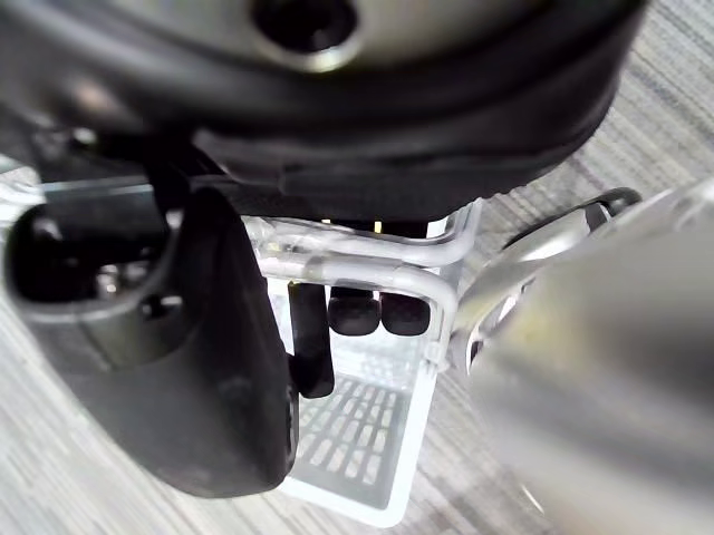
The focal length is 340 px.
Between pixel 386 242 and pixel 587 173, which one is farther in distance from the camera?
pixel 587 173

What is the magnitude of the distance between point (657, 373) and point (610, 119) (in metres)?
0.512

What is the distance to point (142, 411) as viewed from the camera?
0.060 m

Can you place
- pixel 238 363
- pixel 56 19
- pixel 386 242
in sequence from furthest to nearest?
1. pixel 386 242
2. pixel 238 363
3. pixel 56 19

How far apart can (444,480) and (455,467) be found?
0.159 ft

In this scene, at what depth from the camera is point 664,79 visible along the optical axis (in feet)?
1.556

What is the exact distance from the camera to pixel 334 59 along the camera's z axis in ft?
0.143

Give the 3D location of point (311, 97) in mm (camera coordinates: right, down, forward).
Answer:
(-7, -24, 46)

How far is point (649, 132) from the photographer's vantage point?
0.493 meters

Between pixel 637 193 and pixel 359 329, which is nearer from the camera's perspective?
pixel 359 329

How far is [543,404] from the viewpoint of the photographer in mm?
185

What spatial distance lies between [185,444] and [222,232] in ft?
0.141

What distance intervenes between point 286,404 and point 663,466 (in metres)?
0.159

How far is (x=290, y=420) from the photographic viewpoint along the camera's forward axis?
0.090m

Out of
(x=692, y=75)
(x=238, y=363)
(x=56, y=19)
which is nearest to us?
(x=56, y=19)

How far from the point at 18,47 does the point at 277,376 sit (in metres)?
0.068

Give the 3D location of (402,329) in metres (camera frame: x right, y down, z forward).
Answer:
(0.014, 0.020, 0.121)

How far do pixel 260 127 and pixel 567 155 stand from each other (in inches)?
2.14

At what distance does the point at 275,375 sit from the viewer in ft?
0.252

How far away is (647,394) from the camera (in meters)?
0.148

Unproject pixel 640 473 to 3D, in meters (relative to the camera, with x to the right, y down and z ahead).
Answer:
(0.118, 0.085, 0.142)

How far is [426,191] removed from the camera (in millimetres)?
62

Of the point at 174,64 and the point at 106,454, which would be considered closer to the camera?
the point at 174,64
